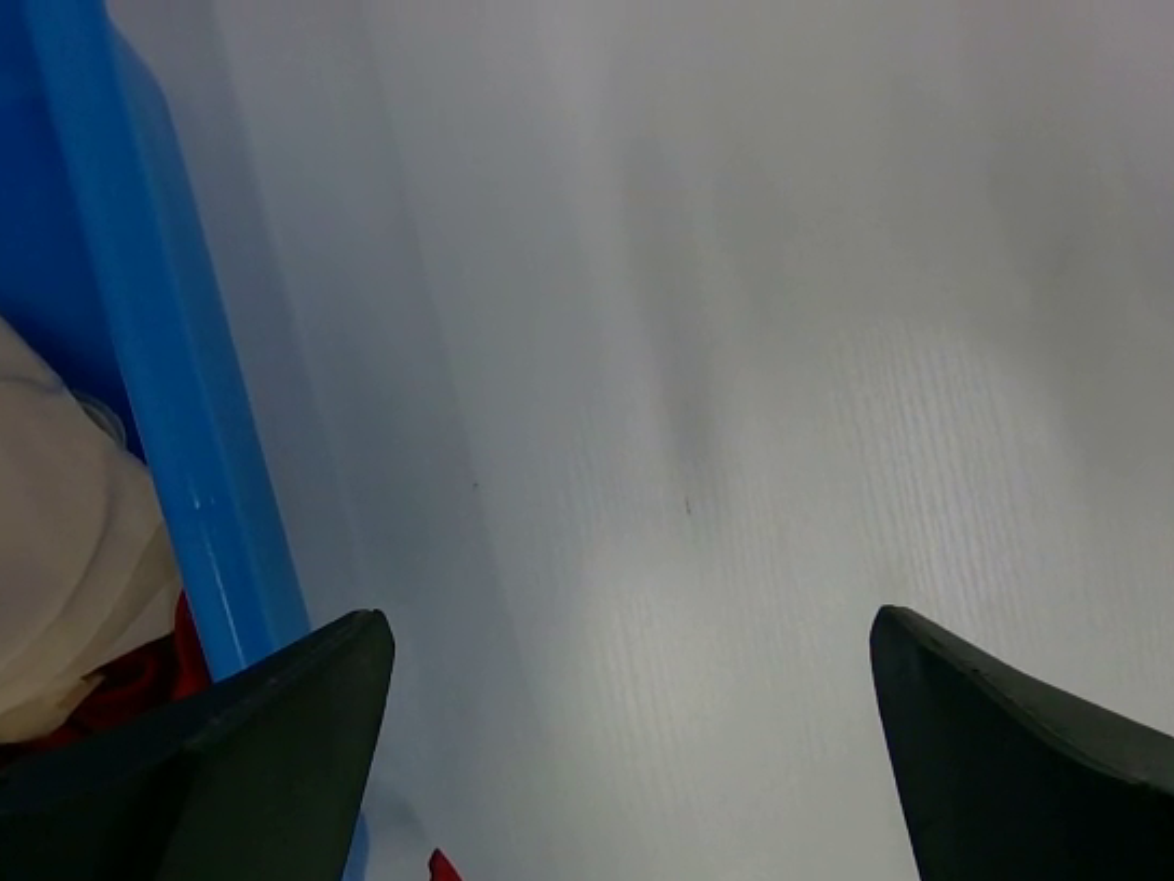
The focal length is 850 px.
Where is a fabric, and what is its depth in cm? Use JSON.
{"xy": [46, 560], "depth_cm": 27.9}
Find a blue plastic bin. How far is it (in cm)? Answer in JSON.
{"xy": [108, 307], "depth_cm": 20.1}
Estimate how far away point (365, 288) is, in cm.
32.3
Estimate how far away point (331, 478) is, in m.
0.332
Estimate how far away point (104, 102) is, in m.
0.201
